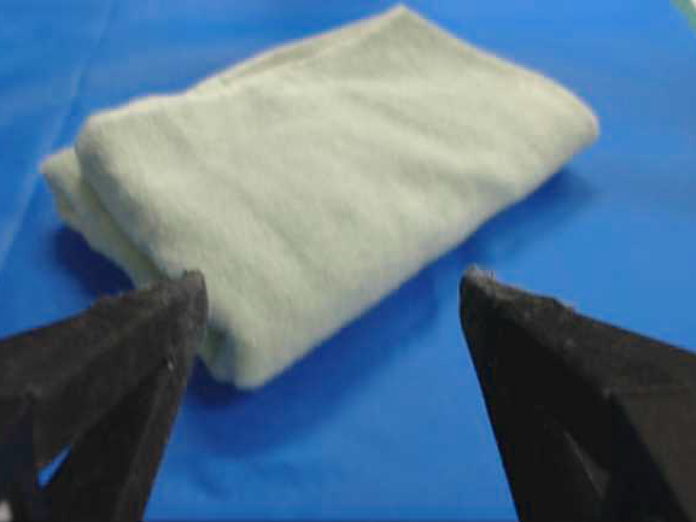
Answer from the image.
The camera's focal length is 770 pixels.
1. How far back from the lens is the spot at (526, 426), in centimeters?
13cm, roughly.
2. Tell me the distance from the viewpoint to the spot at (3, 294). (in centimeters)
40cm from the camera.
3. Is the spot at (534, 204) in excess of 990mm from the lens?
no
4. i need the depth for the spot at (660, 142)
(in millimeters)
511mm, roughly.
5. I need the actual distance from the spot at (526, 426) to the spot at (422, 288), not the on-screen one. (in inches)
I get 11in.
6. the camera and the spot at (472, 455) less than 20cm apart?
no
